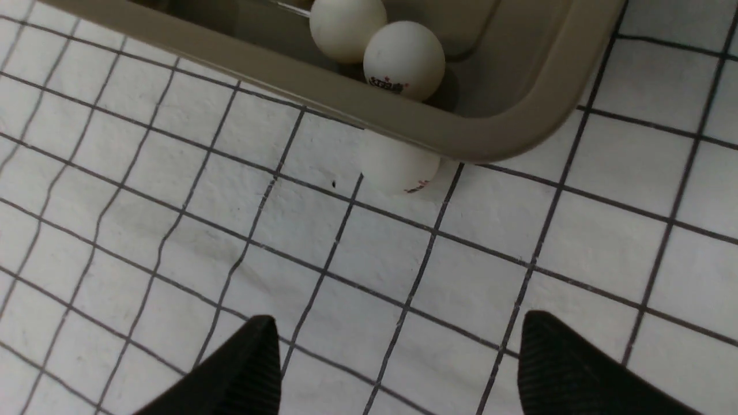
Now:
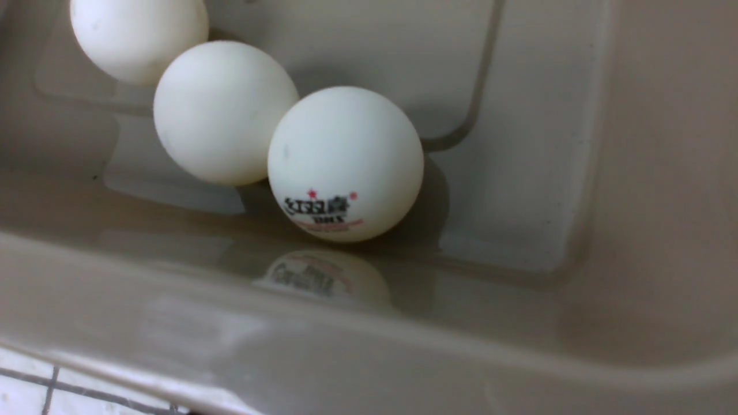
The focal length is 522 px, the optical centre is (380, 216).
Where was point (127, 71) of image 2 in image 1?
out of view
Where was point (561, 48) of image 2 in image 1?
[527, 20]
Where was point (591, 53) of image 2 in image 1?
[542, 27]
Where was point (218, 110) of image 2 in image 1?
[329, 19]
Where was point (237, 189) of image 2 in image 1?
[326, 66]
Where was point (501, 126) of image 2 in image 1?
[481, 59]
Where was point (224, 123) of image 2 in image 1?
[331, 26]
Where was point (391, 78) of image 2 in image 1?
[427, 17]
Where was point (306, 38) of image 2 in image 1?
out of view
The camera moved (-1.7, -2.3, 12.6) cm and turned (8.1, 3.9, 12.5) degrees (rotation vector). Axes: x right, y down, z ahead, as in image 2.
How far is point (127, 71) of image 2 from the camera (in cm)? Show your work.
Same point in image 1: out of view, so can't triangulate
Depth ~ 16.0 cm
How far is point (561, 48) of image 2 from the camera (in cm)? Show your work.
Same point in image 1: (527, 20)
Lens distortion: small
With the camera's turn undone = (527, 20) rotated by (-8.1, -3.9, -12.5) degrees = (449, 81)
Disparity in x = 449 - 561 = -112 px
Pixels from centre = 449 - 380 = 69 px
Depth = (focal length * move right - pixels from centre * move ahead) / disparity = (522 * (-1.7) - 69 * 12.6) / (-112) = (-887.4 - 869.4) / (-112) = -1756.8 / (-112) = 15.7 cm
